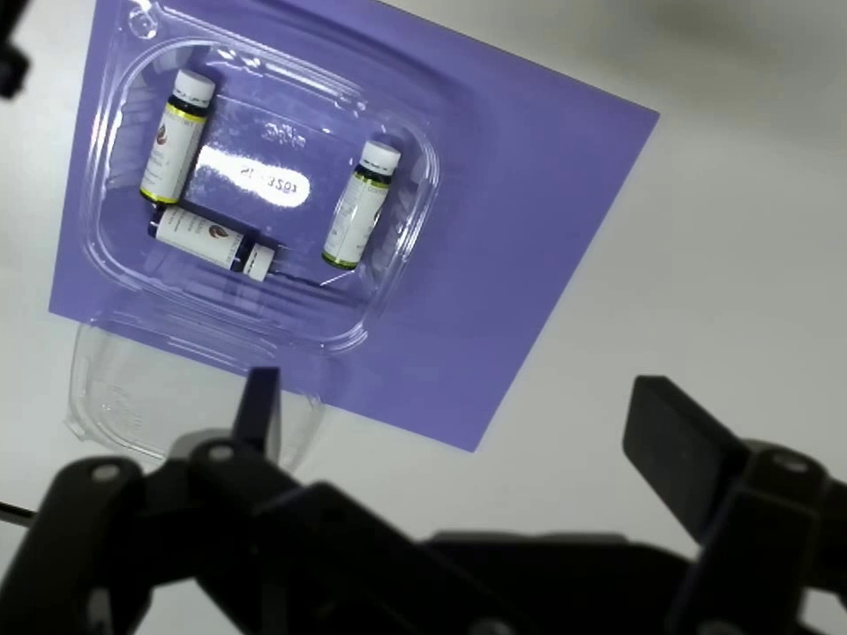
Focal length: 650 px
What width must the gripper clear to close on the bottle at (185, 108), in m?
about 0.025 metres
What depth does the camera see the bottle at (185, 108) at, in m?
about 0.374 metres
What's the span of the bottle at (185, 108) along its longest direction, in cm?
about 7.9 centimetres
